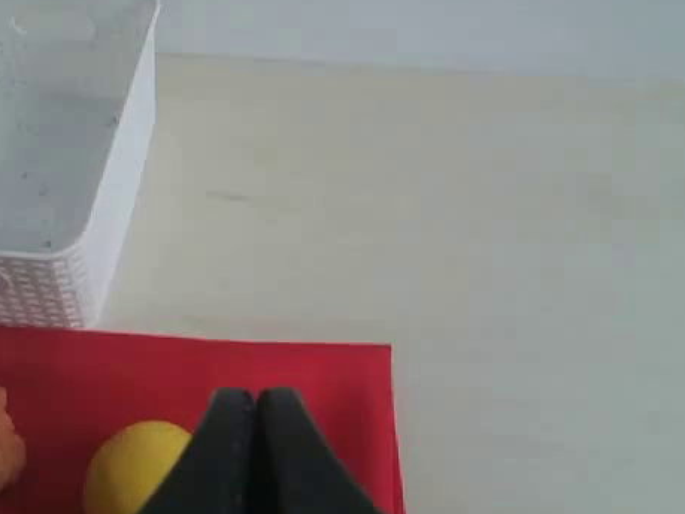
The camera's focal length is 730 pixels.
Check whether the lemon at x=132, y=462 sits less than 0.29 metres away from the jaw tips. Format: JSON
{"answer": true}

